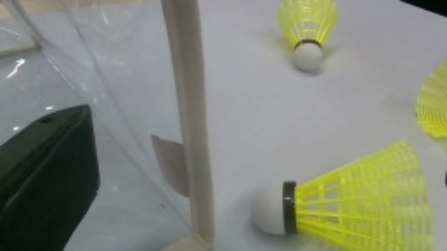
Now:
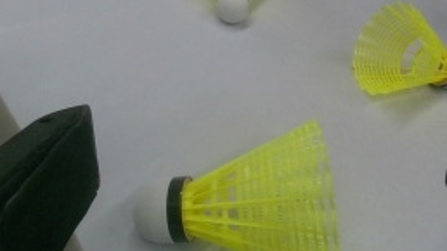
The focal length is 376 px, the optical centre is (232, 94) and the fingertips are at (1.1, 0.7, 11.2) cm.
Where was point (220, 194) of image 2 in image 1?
[327, 193]
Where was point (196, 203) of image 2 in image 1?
[306, 200]
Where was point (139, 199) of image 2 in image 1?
[257, 195]
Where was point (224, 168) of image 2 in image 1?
[327, 175]
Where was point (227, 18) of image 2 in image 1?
[303, 66]
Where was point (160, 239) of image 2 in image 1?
[273, 229]
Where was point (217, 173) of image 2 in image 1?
[321, 179]
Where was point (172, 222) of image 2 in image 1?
[287, 213]
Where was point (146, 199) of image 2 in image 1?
[264, 195]
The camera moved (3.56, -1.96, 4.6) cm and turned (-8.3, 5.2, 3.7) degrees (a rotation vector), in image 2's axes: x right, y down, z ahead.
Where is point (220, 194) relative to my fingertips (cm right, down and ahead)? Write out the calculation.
Match in image 1: (327, 193)
Lens distortion: small
Corrected for the turn = (327, 193) rotated by (8.3, -5.2, -3.7) degrees = (294, 130)
Disparity in x = 294 − 220 = 74 px
Pixels from centre = 294 − 232 = 62 px
Depth = (focal length × move right − pixels from centre × move ahead) ÷ disparity = (376 × 3.56 − 62 × 4.6) ÷ 74 = (1338.56 − 285.2) ÷ 74 = 1053.36 ÷ 74 = 14.2 cm
Right of the camera = (x − centre x) × depth ÷ focal length = (220 − 232) × 14.2 ÷ 376 = -0.5 cm
Down from the camera = (y − centre y) × depth ÷ focal length = (194 − 94) × 14.2 ÷ 376 = 3.8 cm
From the fingertips = (right, down, depth) − fingertips = (-0.5, 3.8, 14.2) − (1.1, 0.7, 11.2) = (-1.6, 3.1, 3.0) cm
Between the fingers? no
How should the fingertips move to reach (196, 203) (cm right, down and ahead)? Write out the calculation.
Match in image 1: (306, 200)
Lens distortion: small
Corrected for the turn = (306, 200) rotated by (8.3, -5.2, -3.7) degrees = (274, 138)
Disparity in x = 274 − 196 = 78 px
Pixels from centre = 274 − 232 = 42 px
Depth = (focal length × move right − pixels from centre × move ahead) ÷ disparity = (376 × 3.56 − 42 × 4.6) ÷ 78 = (1338.56 − 193.2) ÷ 78 = 1145.36 ÷ 78 = 14.7 cm
Right of the camera = (x − centre x) × depth ÷ focal length = (196 − 232) × 14.7 ÷ 376 = -1.4 cm
Down from the camera = (y − centre y) × depth ÷ focal length = (203 − 94) × 14.7 ÷ 376 = 4.3 cm
From the fingertips = (right, down, depth) − fingertips = (-1.4, 4.3, 14.7) − (1.1, 0.7, 11.2) = (-2.5, 3.6, 3.5) cm
Between the fingers? no
